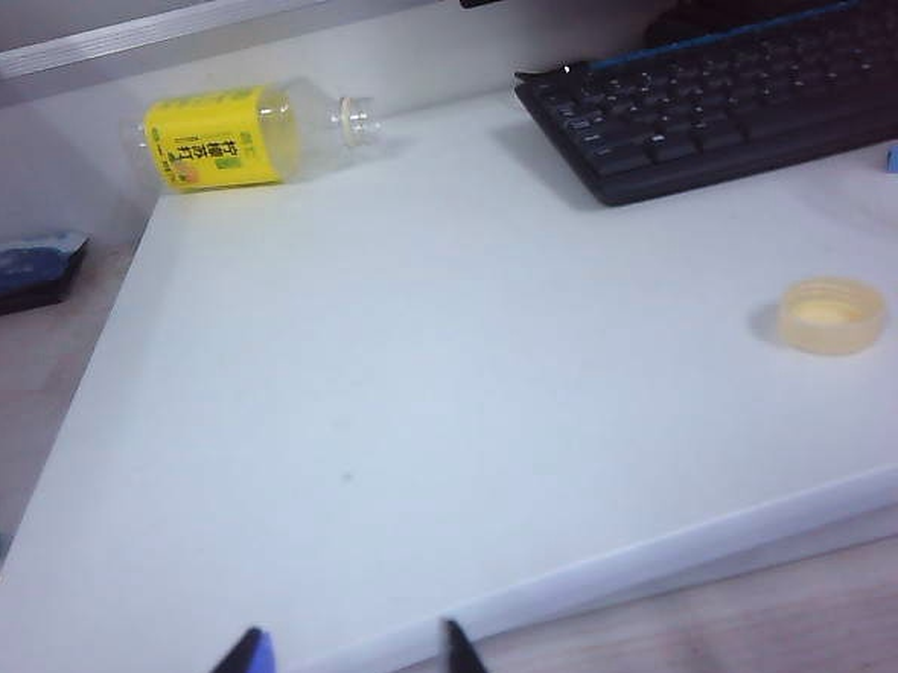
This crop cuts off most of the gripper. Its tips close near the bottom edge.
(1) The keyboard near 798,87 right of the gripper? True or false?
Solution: true
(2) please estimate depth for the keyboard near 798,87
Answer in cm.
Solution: 37.7 cm
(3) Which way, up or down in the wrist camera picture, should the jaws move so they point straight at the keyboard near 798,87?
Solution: up
